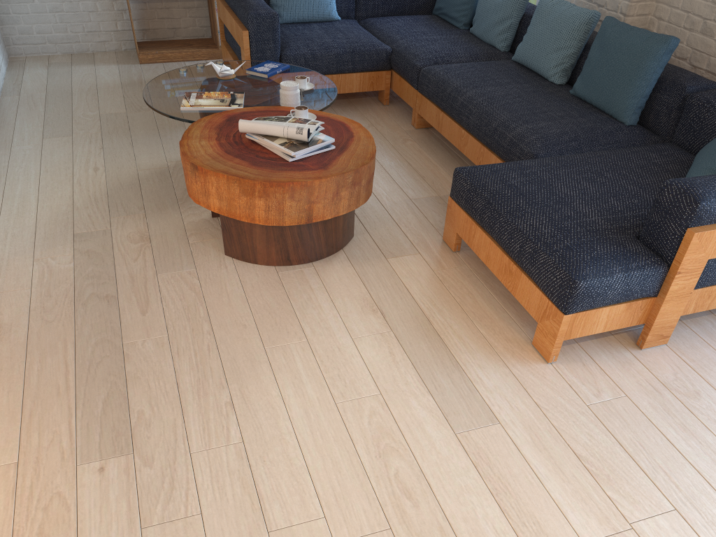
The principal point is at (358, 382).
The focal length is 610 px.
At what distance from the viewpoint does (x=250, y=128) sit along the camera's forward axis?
8.85 ft

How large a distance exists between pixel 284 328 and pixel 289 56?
8.11 ft

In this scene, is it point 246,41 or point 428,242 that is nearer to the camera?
point 428,242

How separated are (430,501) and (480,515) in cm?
16

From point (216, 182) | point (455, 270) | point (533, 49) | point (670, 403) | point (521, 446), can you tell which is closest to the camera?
point (521, 446)

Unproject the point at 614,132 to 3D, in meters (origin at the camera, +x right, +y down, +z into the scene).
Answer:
(1.31, -1.28, 3.12)

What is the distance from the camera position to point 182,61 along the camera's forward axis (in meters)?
5.09

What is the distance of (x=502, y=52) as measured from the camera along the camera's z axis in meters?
4.14

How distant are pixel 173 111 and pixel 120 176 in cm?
58

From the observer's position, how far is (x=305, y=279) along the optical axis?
9.15 ft

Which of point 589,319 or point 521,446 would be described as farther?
point 589,319

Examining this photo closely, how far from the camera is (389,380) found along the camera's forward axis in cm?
231

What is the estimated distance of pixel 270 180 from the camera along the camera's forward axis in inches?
99.0

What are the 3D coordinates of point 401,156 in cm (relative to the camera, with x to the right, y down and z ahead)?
(27, -142, 383)

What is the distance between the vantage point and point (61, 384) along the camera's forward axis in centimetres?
223

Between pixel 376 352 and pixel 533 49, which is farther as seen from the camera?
pixel 533 49

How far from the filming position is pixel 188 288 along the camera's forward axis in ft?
8.87

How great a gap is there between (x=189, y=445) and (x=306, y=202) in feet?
3.84

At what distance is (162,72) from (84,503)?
4.21 metres

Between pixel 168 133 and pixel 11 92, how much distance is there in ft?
4.74

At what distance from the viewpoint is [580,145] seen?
304 centimetres

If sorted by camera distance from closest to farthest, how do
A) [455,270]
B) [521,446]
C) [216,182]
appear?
[521,446], [216,182], [455,270]

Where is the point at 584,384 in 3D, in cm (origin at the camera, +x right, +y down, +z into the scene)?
(87, 1, 233)
